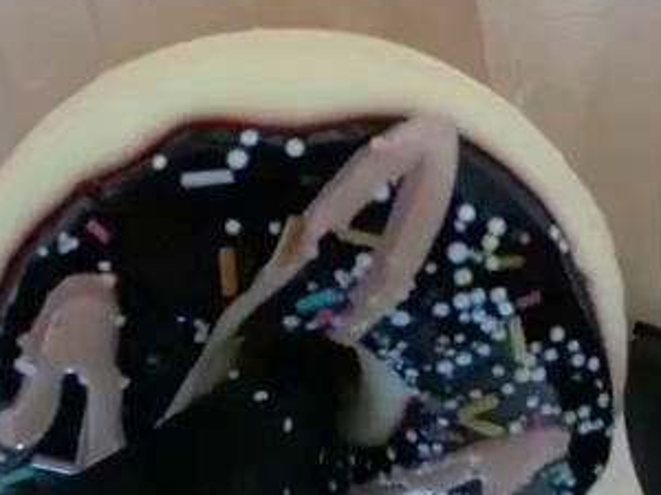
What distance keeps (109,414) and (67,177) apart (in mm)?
29

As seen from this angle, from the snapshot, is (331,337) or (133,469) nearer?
(133,469)

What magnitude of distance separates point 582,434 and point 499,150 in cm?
4.0

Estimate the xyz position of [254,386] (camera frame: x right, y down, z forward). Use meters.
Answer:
(-0.008, 0.016, 0.083)

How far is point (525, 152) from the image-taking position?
0.266ft

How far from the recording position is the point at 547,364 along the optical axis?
3.43 inches

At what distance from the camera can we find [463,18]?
90 millimetres

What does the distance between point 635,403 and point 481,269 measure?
3.2 cm

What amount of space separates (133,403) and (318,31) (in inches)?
2.04

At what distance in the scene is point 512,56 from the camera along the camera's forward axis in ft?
0.299

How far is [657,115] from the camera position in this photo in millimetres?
93

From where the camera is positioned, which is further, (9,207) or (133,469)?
(9,207)

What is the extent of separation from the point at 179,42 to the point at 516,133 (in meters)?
0.045

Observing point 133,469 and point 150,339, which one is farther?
point 150,339

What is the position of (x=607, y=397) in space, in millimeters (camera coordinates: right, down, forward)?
(36, 19, 89)

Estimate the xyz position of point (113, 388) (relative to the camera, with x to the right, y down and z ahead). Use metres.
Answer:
(-0.026, 0.017, 0.089)

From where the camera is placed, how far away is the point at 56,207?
3.30 inches

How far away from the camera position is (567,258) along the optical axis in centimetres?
8.3

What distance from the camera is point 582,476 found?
9.3cm

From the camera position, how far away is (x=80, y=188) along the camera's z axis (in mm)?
83
